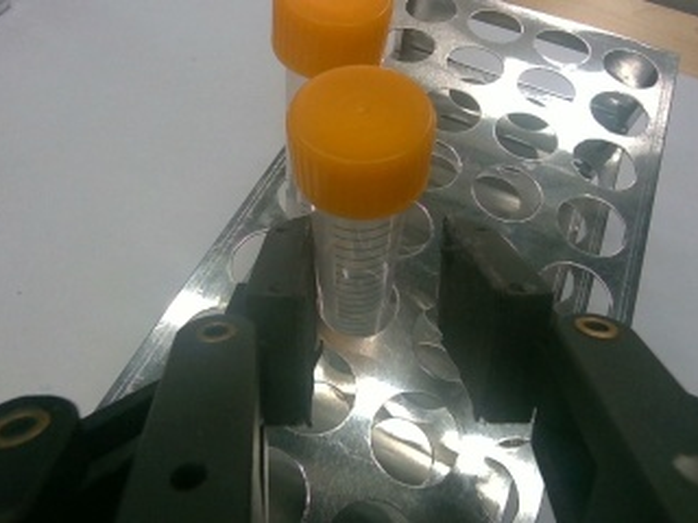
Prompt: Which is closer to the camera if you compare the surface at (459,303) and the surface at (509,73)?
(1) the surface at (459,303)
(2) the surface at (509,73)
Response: (1) the surface at (459,303)

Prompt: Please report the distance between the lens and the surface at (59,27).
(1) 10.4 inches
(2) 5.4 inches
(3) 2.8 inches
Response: (1) 10.4 inches

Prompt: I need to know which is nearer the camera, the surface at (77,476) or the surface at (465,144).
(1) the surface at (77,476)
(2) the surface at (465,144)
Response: (1) the surface at (77,476)

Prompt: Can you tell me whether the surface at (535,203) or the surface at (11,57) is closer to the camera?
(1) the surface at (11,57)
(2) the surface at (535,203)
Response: (2) the surface at (535,203)

